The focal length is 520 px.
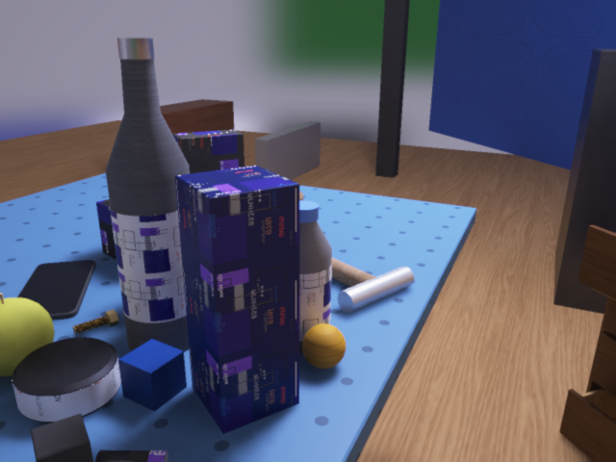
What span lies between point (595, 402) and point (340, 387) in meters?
1.109

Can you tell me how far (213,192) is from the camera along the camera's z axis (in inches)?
14.39

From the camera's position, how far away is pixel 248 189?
1.224 ft

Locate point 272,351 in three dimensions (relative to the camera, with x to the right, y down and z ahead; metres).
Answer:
(-0.029, 0.098, 0.423)

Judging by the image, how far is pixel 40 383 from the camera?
426 millimetres

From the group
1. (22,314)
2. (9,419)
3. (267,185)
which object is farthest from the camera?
(22,314)

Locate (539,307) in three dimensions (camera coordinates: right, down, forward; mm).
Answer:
(864, 285, 1942)

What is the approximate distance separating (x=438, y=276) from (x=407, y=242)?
0.428 ft

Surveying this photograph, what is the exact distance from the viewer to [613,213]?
1780 millimetres

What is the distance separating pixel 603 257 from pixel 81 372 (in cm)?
102.4

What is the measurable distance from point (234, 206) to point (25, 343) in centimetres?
25.7

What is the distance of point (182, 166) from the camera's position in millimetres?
484

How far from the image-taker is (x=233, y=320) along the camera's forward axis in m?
0.393

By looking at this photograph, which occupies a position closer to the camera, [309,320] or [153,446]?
[153,446]

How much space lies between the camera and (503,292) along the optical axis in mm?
2060

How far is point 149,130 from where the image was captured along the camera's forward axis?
463mm

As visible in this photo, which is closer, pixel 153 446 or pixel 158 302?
pixel 153 446
